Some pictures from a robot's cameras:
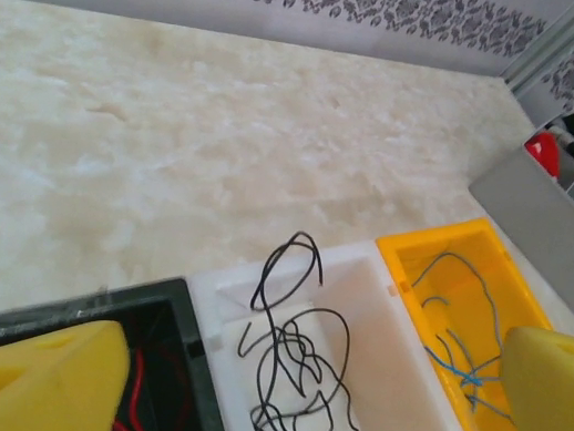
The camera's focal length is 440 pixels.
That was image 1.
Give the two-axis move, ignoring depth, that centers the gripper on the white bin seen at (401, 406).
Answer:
right 5.0 cm, down 14.7 cm
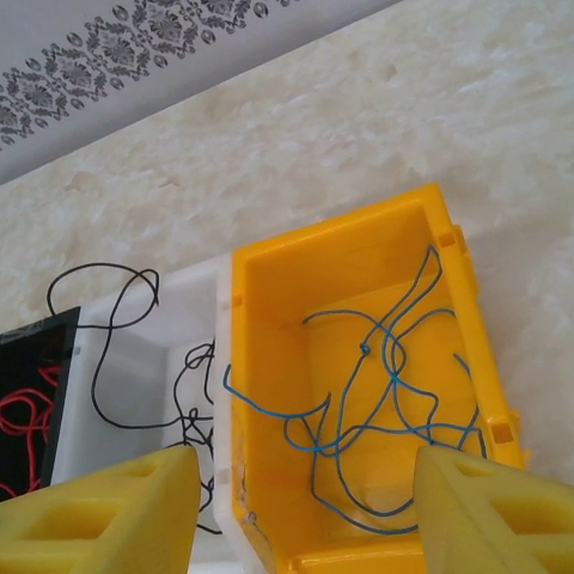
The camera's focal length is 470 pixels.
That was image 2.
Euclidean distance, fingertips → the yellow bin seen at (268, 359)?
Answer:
16.7 cm
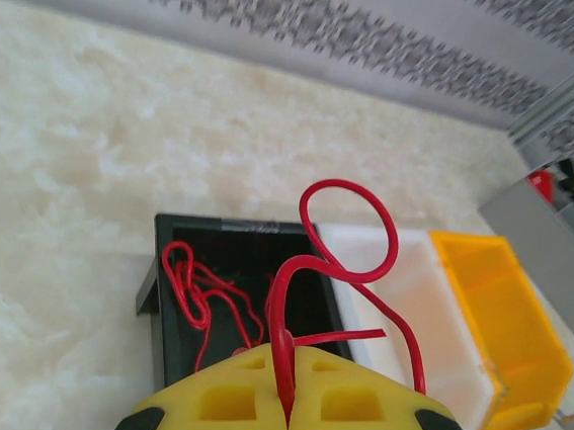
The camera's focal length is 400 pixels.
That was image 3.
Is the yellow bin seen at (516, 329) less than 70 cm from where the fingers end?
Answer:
yes
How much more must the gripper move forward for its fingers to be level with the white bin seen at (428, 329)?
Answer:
19.7 cm
